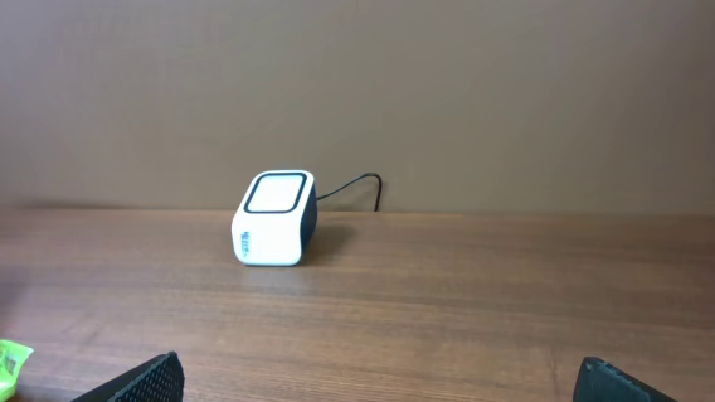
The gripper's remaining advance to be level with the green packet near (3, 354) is 0.173 m.
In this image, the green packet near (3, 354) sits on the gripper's left.
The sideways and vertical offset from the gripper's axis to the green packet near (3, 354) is 0.295 m left and 0.153 m down.
